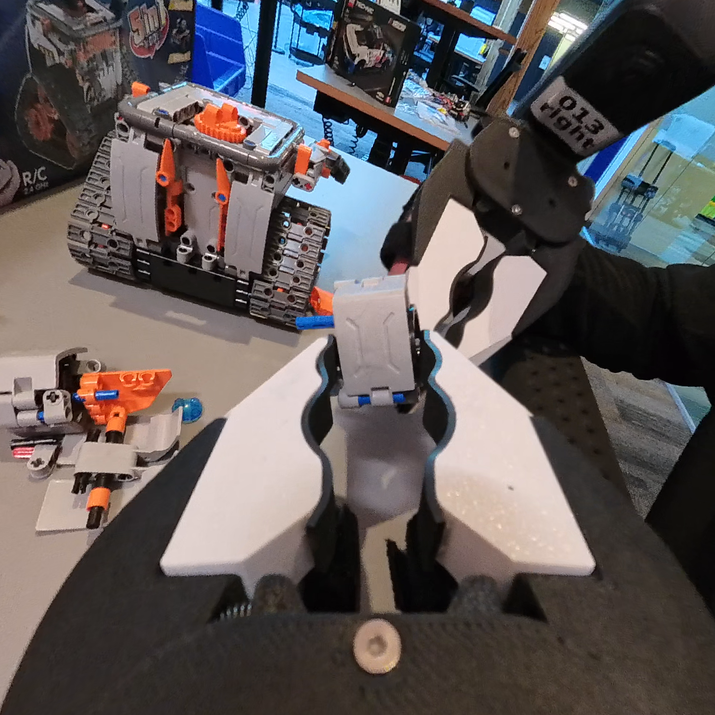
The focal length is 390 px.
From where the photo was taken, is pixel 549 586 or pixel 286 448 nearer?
pixel 549 586

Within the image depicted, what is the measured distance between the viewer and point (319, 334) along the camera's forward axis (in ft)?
1.031

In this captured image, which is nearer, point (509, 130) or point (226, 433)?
point (226, 433)

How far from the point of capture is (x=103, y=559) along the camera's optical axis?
6.4 cm

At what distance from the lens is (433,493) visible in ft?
0.236

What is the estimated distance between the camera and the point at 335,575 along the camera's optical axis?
0.187 m

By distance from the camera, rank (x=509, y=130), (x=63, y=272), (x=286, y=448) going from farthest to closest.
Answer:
1. (x=63, y=272)
2. (x=509, y=130)
3. (x=286, y=448)

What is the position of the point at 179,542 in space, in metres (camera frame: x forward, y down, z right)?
(0.066, 0.031, -0.030)

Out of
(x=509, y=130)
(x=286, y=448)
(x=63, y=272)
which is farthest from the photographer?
(x=63, y=272)

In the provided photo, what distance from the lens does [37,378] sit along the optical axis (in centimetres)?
17.9

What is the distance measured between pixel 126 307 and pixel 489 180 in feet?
0.794

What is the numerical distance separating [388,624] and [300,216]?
0.272m

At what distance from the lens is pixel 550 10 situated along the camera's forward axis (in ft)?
9.472

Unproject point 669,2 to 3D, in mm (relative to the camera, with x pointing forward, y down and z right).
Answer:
(122, -111, 98)

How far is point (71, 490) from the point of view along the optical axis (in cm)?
18.1

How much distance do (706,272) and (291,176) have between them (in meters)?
0.374

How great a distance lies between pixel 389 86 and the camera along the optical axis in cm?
155.3

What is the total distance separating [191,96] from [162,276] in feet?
0.379

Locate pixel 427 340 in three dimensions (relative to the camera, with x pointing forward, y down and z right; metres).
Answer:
(0.124, -0.005, 0.023)

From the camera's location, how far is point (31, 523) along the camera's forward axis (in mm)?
170

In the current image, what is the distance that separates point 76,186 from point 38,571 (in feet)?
1.071

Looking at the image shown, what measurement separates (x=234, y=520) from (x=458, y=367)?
0.229 ft

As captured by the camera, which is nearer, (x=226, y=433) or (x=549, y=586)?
(x=549, y=586)
